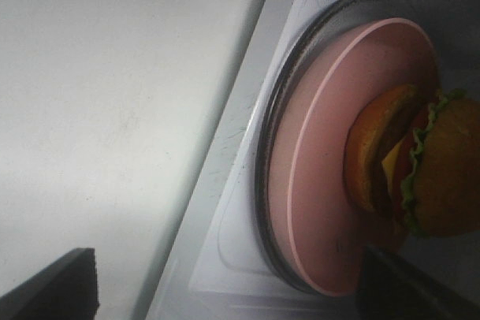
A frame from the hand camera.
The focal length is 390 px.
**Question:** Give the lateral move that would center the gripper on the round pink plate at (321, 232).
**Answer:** right 7.8 centimeters

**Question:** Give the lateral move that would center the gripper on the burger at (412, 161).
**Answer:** right 12.9 centimeters

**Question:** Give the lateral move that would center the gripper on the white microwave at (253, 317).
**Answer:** right 1.8 centimeters

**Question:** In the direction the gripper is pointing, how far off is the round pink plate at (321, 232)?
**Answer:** about 17.5 centimeters

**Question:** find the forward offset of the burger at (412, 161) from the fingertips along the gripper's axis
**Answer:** about 15.1 centimeters

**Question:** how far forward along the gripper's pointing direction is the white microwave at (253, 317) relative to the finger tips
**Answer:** about 9.4 centimeters

